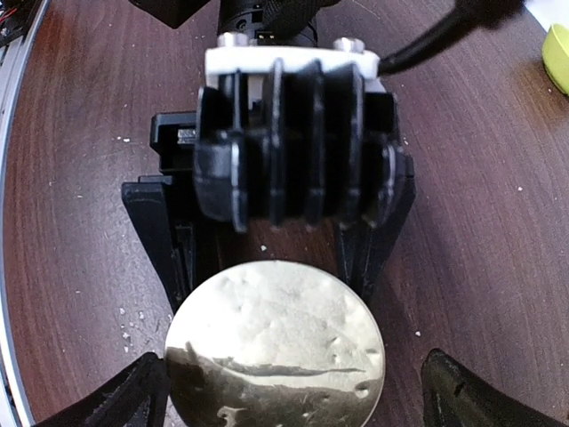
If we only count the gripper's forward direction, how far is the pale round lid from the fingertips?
Still 0.9 cm.

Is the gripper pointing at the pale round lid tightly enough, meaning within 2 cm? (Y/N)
Y

